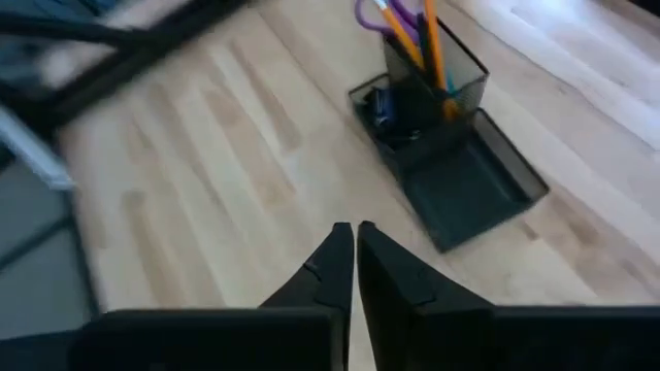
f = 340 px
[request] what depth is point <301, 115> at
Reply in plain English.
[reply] The camera depth at point <301, 115> is 432 millimeters.
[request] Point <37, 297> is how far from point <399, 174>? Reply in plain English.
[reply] Taking depth into account, point <399, 174> and point <37, 297> are 469 millimeters apart.
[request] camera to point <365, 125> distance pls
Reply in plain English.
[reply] From the viewpoint of this photo, point <365, 125> is 383 millimeters away.
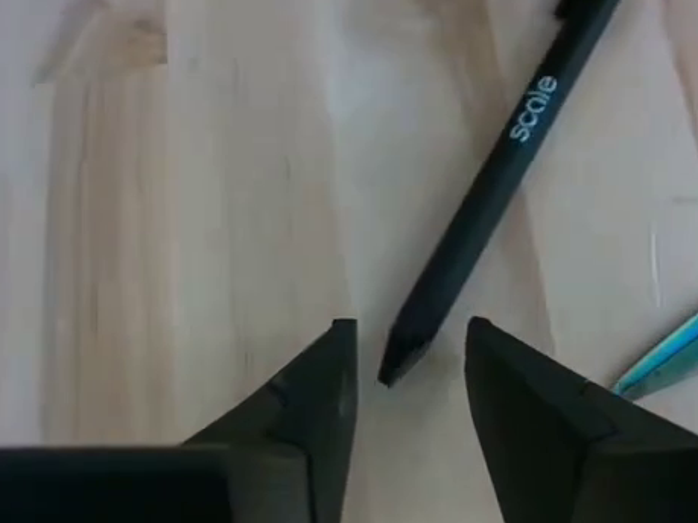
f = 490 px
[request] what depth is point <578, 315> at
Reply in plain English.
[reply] The camera depth at point <578, 315> is 112 millimeters.
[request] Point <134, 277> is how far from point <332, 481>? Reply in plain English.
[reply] Taking depth into account, point <332, 481> and point <134, 277> are 80 millimeters apart.
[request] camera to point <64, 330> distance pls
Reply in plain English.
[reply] From the viewpoint of this photo, point <64, 330> is 128 millimeters away.
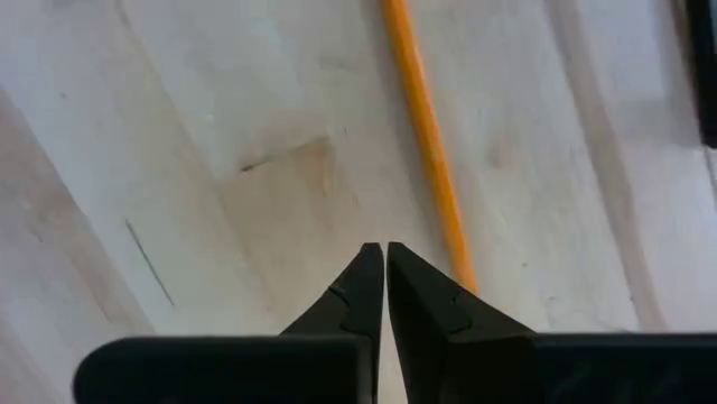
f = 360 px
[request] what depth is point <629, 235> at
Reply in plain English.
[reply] The camera depth at point <629, 235> is 144 millimeters.
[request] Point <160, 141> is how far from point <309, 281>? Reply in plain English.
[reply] Taking depth into account, point <309, 281> and point <160, 141> are 71 millimeters apart.
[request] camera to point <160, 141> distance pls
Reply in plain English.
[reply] From the viewpoint of this photo, point <160, 141> is 124 millimeters away.
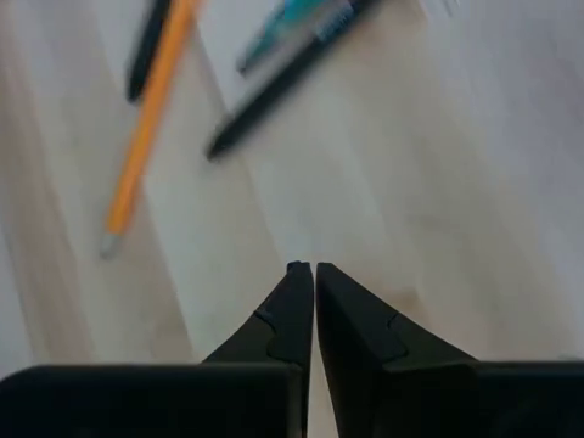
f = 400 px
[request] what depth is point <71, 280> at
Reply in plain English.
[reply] The camera depth at point <71, 280> is 174 millimeters.
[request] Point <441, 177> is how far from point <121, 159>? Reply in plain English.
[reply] Taking depth into account, point <121, 159> and point <441, 177> are 135 millimeters apart.
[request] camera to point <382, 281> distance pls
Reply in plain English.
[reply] From the viewpoint of this photo, point <382, 281> is 144 millimeters away.
